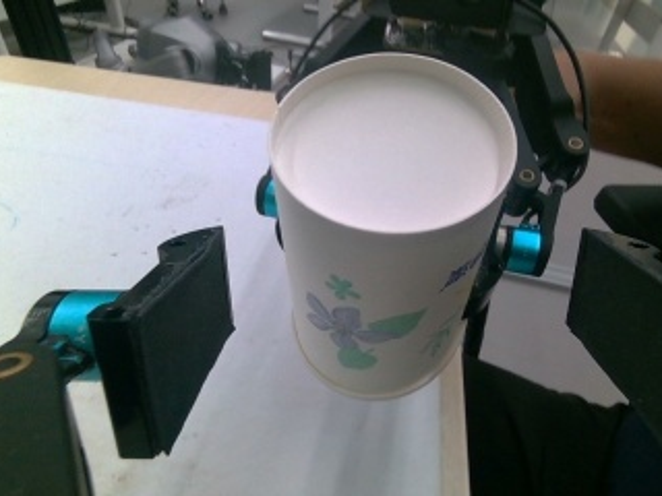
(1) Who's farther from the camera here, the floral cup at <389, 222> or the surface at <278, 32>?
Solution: the surface at <278, 32>
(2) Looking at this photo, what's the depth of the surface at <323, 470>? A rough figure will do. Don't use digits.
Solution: twenty-one centimetres
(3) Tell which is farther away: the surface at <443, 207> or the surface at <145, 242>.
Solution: the surface at <145, 242>
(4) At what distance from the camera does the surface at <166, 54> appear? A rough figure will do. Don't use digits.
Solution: one hundred seventy centimetres
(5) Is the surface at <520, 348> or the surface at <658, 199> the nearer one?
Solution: the surface at <658, 199>
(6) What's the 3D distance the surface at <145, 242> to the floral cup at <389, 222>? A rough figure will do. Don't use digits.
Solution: twenty-seven centimetres
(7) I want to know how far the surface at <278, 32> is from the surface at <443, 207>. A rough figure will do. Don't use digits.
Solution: two hundred eighty-three centimetres
